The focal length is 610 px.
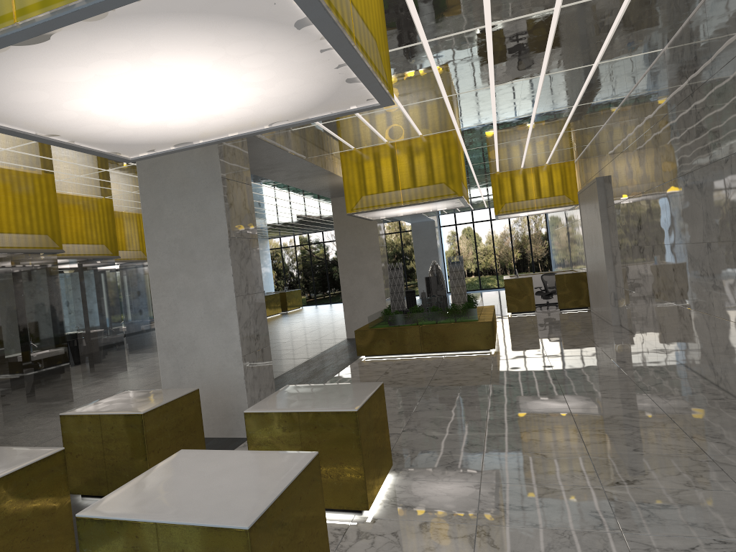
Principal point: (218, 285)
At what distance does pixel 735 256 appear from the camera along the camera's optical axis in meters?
8.76

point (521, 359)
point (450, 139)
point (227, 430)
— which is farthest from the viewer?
point (450, 139)

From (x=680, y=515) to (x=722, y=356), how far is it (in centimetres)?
567

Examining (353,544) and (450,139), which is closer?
(353,544)

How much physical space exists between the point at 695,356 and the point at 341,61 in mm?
10720

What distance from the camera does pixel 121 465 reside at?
7.62 meters

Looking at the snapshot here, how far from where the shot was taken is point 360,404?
658cm

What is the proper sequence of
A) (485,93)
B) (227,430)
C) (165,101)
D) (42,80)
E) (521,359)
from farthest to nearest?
1. (521,359)
2. (485,93)
3. (227,430)
4. (165,101)
5. (42,80)

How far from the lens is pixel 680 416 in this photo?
28.7 feet

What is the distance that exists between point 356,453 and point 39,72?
4.69 metres

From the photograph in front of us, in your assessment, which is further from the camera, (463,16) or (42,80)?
(463,16)

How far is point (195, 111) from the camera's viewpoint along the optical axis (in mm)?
5429

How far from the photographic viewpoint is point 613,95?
14046 mm

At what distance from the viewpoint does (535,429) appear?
29.2 ft

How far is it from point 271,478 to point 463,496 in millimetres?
3327

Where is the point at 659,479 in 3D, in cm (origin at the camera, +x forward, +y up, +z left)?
(659, -208, -472)

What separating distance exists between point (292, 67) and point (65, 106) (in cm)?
181

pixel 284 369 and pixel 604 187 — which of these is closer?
pixel 284 369

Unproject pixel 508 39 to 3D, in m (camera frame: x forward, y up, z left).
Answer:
(9.59, 3.84, -4.54)

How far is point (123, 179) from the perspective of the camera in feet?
57.8

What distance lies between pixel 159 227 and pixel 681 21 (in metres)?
8.98

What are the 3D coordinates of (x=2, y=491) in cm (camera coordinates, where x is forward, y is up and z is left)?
(535, -180, 189)

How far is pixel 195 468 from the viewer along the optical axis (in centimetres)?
493
